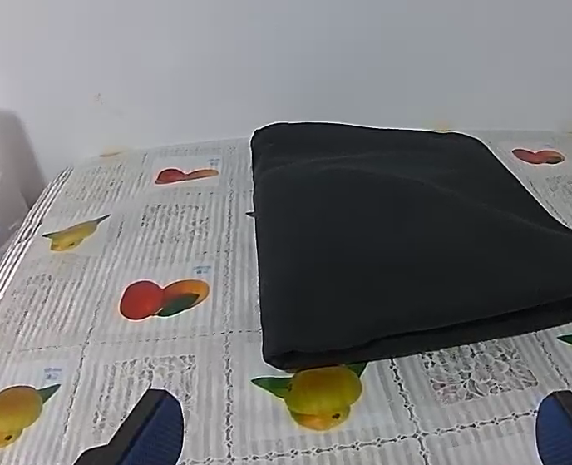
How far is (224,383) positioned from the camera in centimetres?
36.5

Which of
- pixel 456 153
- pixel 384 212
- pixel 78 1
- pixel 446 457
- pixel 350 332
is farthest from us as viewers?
pixel 78 1

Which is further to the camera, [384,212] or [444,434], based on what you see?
[384,212]

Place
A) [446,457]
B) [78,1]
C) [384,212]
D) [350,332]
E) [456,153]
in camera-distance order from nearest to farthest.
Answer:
[446,457] → [350,332] → [384,212] → [456,153] → [78,1]

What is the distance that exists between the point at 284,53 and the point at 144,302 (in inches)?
16.56

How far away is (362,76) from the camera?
0.722 metres

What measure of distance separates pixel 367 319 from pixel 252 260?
0.169 metres

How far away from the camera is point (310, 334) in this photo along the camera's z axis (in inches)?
13.87

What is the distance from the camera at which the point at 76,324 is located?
1.418 ft

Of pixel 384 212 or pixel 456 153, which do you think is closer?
pixel 384 212

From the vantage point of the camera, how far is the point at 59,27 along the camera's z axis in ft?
2.140

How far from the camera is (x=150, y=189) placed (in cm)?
64.0

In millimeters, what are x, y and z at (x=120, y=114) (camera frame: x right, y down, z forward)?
(-251, -176, 728)

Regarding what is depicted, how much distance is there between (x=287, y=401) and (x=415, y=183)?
8.78 inches

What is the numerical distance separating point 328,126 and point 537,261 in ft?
1.081

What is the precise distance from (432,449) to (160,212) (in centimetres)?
41.0

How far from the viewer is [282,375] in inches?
14.48

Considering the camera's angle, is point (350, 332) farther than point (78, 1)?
No

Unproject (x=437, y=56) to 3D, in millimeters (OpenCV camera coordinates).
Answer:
(220, -267, 708)

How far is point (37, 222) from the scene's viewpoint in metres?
0.597

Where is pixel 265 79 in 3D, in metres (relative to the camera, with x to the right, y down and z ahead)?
(-0.033, -0.220, 0.717)

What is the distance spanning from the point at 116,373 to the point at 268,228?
0.588 ft

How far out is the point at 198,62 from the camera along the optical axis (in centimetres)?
69.9
